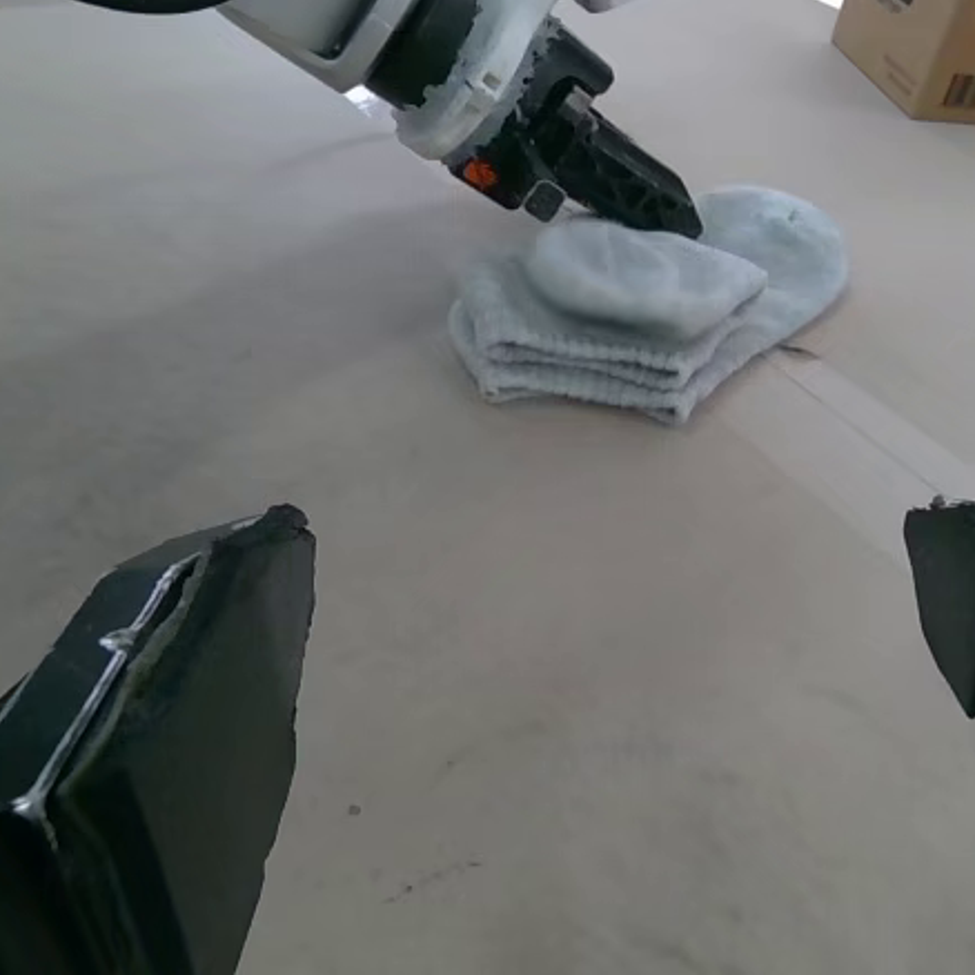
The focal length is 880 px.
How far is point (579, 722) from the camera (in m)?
0.200
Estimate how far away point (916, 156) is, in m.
0.469
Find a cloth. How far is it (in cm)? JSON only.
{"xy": [613, 317], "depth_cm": 27.8}
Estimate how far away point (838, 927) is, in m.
0.171
